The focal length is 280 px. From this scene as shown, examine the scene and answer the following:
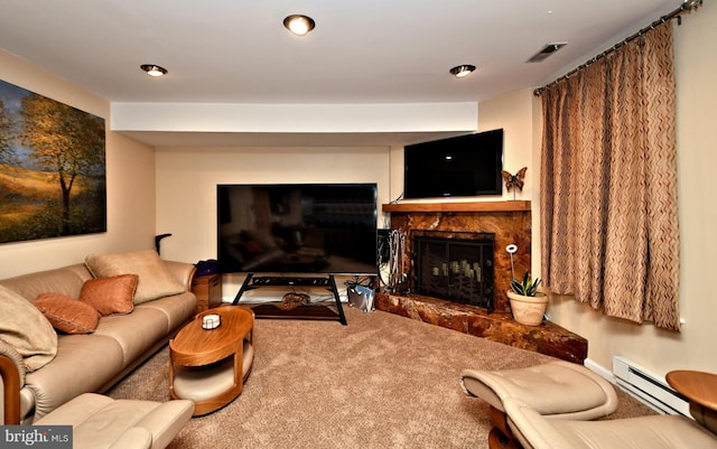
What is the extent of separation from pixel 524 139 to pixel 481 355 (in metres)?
2.04

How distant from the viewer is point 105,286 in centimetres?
225

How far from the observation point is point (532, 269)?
106 inches

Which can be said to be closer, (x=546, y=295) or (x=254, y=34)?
(x=254, y=34)

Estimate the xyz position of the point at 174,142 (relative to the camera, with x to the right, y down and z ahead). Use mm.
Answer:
(-2223, -987, 3412)

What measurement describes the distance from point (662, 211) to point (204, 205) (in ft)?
14.3

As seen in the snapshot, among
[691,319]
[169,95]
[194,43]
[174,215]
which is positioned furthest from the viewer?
[174,215]

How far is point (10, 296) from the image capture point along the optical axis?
5.14ft

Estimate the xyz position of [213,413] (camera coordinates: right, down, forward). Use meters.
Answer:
(-0.87, 1.13, 1.69)

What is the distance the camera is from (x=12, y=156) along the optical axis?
6.80 ft

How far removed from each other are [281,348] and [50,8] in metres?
2.71

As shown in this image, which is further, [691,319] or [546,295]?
[546,295]

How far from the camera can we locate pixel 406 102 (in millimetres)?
2982

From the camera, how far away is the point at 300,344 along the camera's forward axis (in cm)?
260

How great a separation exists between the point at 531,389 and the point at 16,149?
3.68 metres

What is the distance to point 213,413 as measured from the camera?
1.69 metres

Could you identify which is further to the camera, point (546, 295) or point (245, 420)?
point (546, 295)

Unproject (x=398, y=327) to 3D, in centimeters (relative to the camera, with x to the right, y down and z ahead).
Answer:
(42, 108, 298)

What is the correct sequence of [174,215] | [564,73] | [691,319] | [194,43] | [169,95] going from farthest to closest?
[174,215], [169,95], [564,73], [194,43], [691,319]

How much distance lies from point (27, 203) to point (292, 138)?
2.23m

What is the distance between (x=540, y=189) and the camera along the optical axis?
2537 mm

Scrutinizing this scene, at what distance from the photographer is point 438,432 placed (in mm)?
1565

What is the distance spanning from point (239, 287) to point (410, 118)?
10.1 feet
